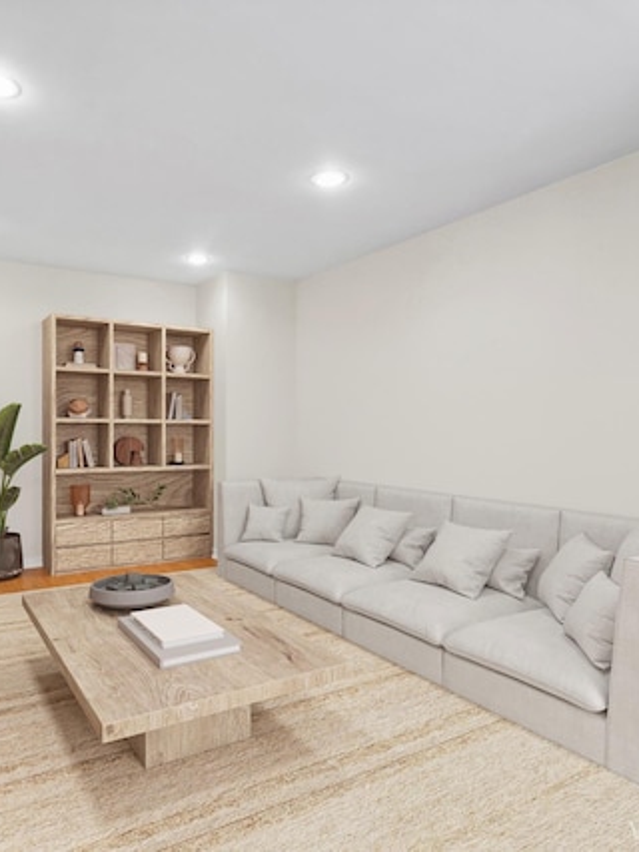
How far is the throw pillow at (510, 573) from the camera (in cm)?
314.9
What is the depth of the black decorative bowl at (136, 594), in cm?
277.9
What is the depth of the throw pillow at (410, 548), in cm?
370.1
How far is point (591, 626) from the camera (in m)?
2.315
